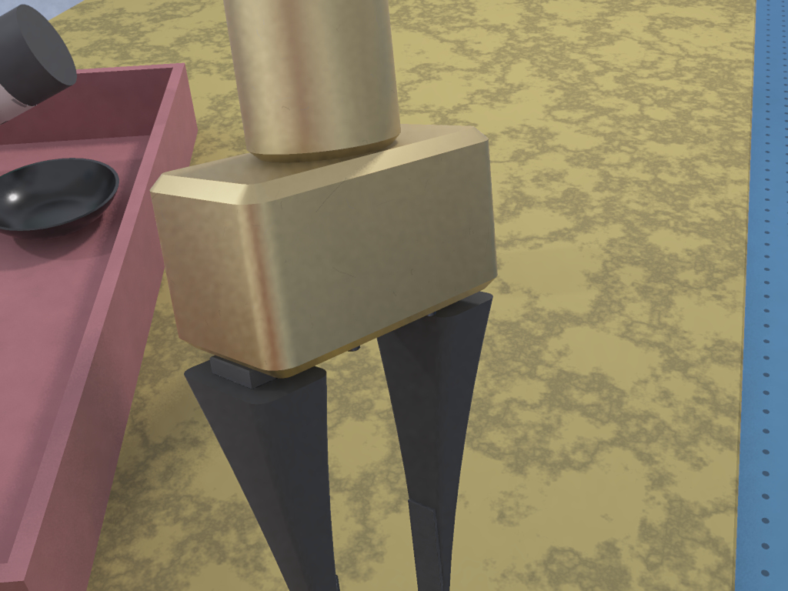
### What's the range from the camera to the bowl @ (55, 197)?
800 millimeters.

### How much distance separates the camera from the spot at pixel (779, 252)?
1964 millimeters.

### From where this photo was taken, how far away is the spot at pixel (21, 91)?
736 millimeters.

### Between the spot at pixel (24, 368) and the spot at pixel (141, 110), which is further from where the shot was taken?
The spot at pixel (141, 110).

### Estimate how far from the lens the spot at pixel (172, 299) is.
266 millimeters.

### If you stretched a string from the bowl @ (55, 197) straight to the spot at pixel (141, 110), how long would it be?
142 millimeters.

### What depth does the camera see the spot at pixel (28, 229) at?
711 millimeters.

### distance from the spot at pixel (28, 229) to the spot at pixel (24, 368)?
146 millimeters.

